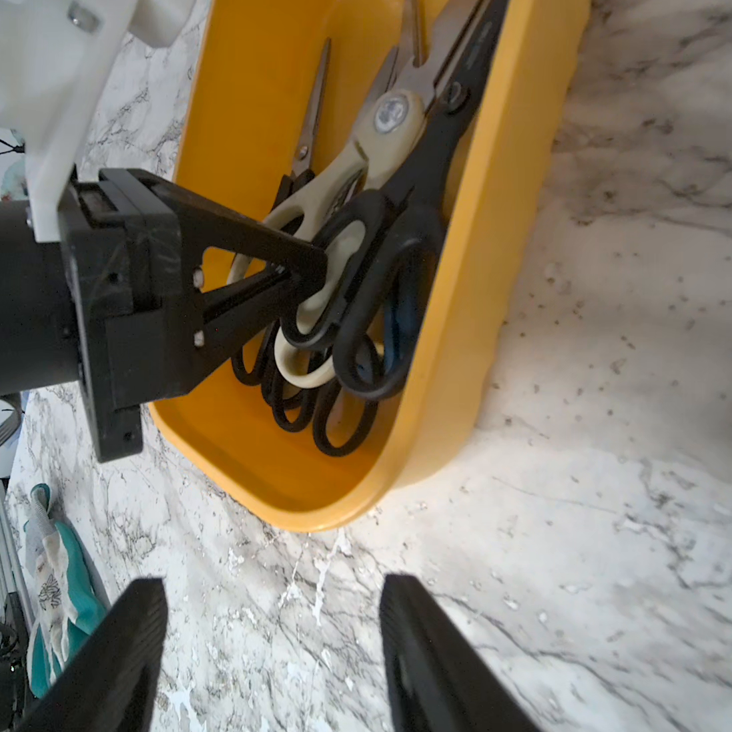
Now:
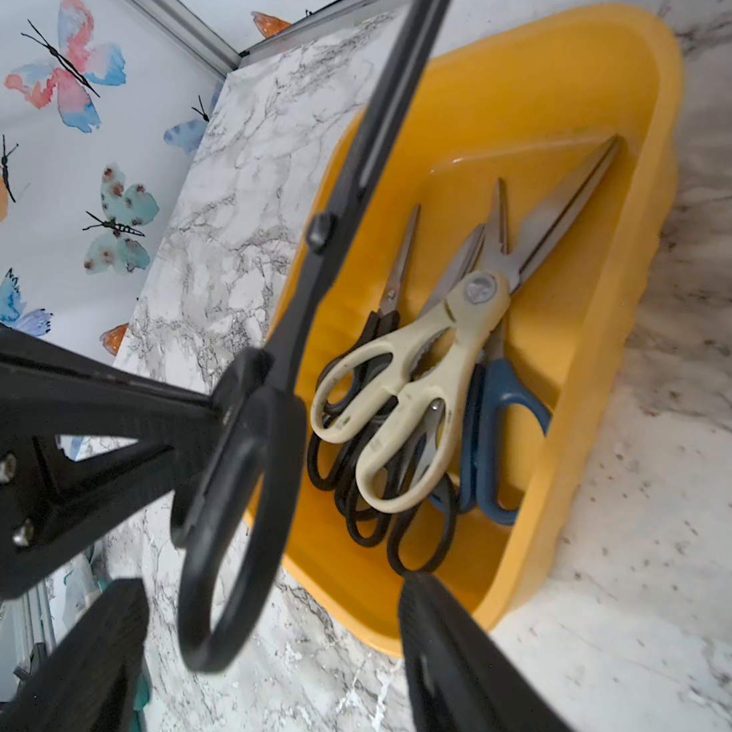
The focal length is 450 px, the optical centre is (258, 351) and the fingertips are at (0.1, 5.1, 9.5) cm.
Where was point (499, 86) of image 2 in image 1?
out of view
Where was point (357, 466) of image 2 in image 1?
[276, 347]
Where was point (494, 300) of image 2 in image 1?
[406, 123]
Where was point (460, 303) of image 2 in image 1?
[370, 136]
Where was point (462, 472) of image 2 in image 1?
[383, 330]
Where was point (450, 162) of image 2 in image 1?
out of view
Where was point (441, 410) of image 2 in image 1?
[356, 264]
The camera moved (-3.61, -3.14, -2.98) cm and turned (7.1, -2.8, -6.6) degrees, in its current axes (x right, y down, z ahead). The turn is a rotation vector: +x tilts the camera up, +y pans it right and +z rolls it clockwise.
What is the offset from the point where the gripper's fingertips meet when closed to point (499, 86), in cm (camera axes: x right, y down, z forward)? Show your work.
In image 1: out of view, so can't triangulate
Depth by eye ≈ 22.0 cm
Right of the camera ≈ 11.8 cm
Down from the camera ≈ -12.1 cm
Offset = (right, down, depth) - fingertips = (11.8, -12.1, 22.0) - (0.1, 5.1, 9.5) = (11.7, -17.2, 12.5) cm
If I closed now, would that point be between the fingertips? no
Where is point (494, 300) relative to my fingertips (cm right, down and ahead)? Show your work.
In image 1: (406, 123)
Lens distortion: small, but non-square pixels can throw off triangulation
Depth by eye ≈ 21.8 cm
Right of the camera ≈ 11.5 cm
Down from the camera ≈ -2.3 cm
Offset = (right, down, depth) - fingertips = (11.5, -2.3, 21.8) - (0.1, 5.1, 9.5) = (11.4, -7.4, 12.3) cm
If I closed now, would that point be between the fingertips? no
